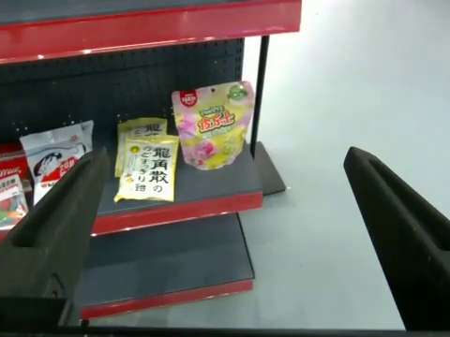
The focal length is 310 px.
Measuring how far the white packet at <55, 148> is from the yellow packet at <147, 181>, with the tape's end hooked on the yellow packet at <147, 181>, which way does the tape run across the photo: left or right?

Left

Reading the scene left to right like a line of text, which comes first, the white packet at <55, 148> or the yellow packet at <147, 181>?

The white packet

